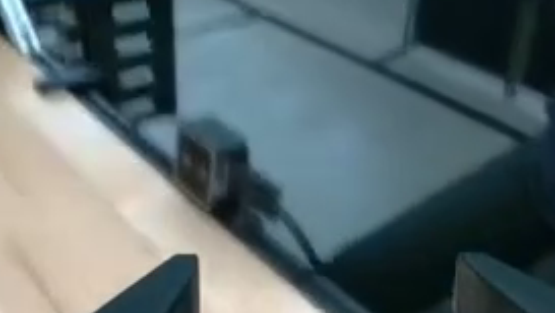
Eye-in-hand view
1. Estimate the distance between the camera and the point at (438, 21). Roughly is fine.
About 2.9 metres from the camera.
2. need distance the point at (21, 51) to the point at (64, 84)
Roughly is fine.
Estimated: 0.1 metres.
3. I'd like the distance from the camera to the point at (21, 51). Roughly is fine.
It's about 0.6 metres away.
4. Taking 1 metre as the threshold, is the point at (64, 84) beyond it from the camera? Yes or no?
No.
5. which is deeper the point at (499, 108) or the point at (535, 307)
It would be the point at (499, 108).
